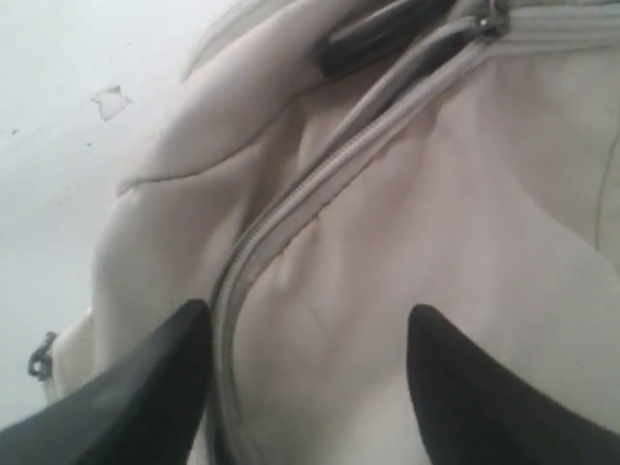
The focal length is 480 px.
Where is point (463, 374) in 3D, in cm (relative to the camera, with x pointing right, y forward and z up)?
(2.7, 8.6, -2.9)

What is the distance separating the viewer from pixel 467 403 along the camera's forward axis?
0.271 ft

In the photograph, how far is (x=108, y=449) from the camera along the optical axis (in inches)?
2.44

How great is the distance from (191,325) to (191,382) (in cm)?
1.2

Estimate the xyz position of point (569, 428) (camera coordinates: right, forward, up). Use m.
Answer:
(0.037, 0.069, -0.031)

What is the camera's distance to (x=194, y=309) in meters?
0.109

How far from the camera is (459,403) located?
86 mm

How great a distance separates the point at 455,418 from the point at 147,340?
6.0 centimetres

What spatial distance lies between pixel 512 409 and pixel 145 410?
0.187 feet

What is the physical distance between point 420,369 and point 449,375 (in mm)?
17

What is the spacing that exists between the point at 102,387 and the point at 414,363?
6.7 cm

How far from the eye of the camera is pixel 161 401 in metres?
0.084

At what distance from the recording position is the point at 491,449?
0.072 metres

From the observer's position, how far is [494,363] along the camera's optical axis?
0.089m

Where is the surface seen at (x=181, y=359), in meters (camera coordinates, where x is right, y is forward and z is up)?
(-0.025, 0.094, -0.029)

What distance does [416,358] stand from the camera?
110 mm

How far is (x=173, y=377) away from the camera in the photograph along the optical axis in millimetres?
90

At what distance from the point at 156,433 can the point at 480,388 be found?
5.5 cm
